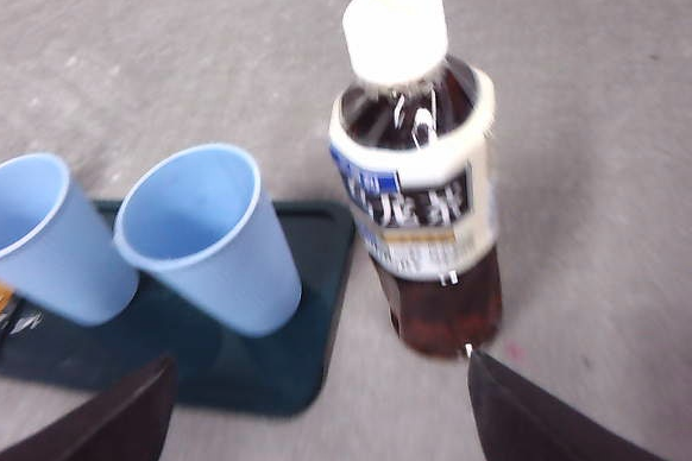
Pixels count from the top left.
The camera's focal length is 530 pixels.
Q: Looking at the wrist camera feed, what's the up/down separation between the bottle at (410,125) and the gripper's pointing line in metres?
A: 0.044m up
Q: What horizontal-and-vertical displacement aligns the gripper with the tray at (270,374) in metres?
A: 0.032m left, then 0.123m down
Q: To center the gripper on the cap, go left or right?
A: right
Q: Do I correct left or right to get aligned with the bottle at (410,125)?
A: right
Q: Tell me whether the jaws would still fall short of the bottle at (410,125) once pushed 0.2m along their axis.
A: no
Q: If we only count the gripper's forward direction, how far is the tray from the fingertips in metres?
A: 0.173m
